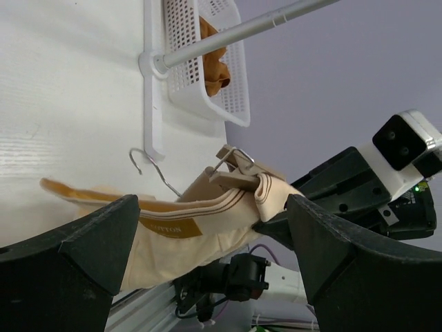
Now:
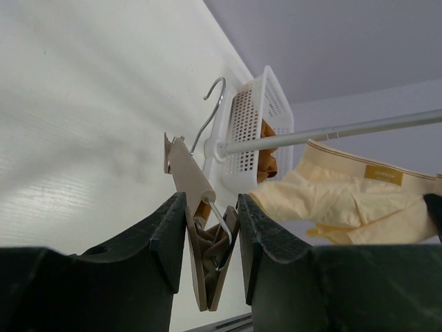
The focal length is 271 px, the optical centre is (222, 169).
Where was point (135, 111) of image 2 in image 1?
[24, 28]
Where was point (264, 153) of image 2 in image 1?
[210, 59]
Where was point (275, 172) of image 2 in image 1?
[228, 79]
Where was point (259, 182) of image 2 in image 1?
[211, 94]
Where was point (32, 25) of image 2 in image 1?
out of view
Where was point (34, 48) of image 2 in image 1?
out of view
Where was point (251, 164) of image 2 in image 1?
[197, 74]
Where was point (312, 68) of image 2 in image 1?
out of view
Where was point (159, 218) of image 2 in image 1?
on the gripper
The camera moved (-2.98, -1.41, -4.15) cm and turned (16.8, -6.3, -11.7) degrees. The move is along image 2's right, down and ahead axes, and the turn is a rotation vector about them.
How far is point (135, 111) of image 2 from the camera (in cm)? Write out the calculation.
Same point in image 1: (24, 28)
Lens distortion: small
With the camera's turn undone = (24, 28) rotated by (-16.8, 6.3, 11.7) degrees = (104, 96)
Shift in x = 104 − 135 = -31 px
Pixels from centre = 104 − 222 = -118 px
Depth = (focal length × move right − pixels from centre × move ahead) / shift = (271 × (-2.98) − (-118) × (-4.15)) / (-31) = (-807.58 − 489.7) / (-31) = -1297.28 / (-31) = 41.8 cm
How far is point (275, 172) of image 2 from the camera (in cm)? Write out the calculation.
Same point in image 1: (228, 79)
Lens distortion: small
With the camera's turn undone = (228, 79) rotated by (-16.8, 6.3, 11.7) degrees = (267, 167)
Shift in x = 267 − 275 = -8 px, too small to triangulate
Estimated depth ≈ 75.9 cm
